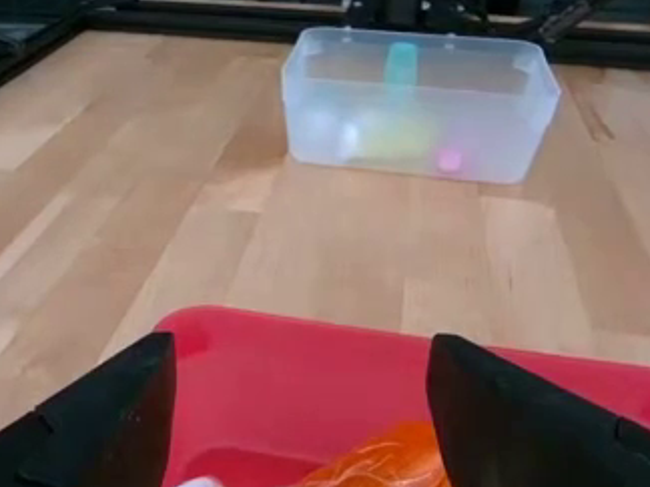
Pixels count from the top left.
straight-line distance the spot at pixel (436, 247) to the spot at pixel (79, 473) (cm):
35.2
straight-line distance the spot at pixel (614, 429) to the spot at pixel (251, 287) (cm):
29.0
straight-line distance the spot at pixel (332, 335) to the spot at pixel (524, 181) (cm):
29.3
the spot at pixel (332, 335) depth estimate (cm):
23.3
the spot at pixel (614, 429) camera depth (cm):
7.4
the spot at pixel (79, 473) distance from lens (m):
0.062
